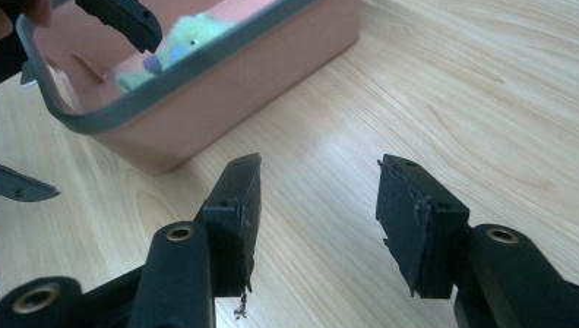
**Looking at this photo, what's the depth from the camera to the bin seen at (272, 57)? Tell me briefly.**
The camera is 24.8 cm from the bin seen at (272, 57).

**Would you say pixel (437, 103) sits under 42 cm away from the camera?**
Yes.

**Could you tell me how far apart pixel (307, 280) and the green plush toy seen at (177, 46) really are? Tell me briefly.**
Roughly 22.2 cm in a straight line.

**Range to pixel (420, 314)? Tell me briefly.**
Looks like 18.3 cm.

